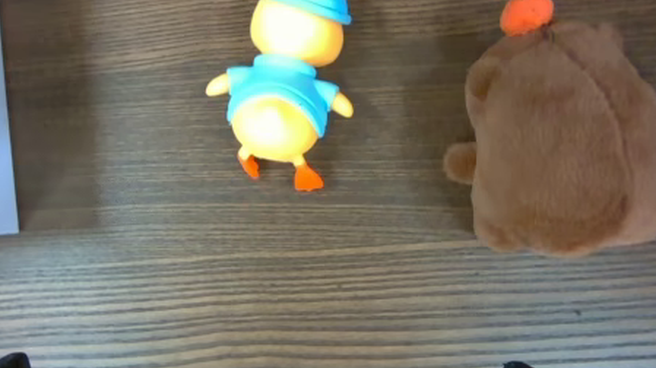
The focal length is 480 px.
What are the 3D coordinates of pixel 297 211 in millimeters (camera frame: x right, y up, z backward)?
(-19, -16, -282)

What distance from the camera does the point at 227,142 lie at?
0.282m

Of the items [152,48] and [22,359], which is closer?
[22,359]

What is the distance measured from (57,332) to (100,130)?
129mm

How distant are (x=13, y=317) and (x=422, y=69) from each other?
0.294 m

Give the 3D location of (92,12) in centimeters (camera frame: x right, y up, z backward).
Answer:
(-14.7, 10.7, -28.4)

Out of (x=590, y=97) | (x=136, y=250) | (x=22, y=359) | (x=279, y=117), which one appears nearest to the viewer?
(x=22, y=359)

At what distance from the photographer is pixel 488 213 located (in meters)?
0.246

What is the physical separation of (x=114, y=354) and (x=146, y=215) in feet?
0.290

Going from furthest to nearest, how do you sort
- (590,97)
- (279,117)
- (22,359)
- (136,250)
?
1. (136,250)
2. (279,117)
3. (590,97)
4. (22,359)

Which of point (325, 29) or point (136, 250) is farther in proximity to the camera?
point (136, 250)

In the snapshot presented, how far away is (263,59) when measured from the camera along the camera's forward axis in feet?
0.831

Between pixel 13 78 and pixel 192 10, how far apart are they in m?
0.122

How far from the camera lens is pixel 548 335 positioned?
0.282 meters

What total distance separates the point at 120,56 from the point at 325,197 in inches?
6.04

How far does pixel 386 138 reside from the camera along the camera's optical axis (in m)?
0.285

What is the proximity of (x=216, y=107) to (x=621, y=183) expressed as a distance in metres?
0.206

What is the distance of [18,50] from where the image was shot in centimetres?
28.2

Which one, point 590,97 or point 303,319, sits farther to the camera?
point 303,319

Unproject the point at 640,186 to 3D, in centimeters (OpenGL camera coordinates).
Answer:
(12.3, -0.1, -20.2)

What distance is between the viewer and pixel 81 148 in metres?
0.280

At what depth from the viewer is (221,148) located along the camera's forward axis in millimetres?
282

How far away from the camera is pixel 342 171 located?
28.4 cm
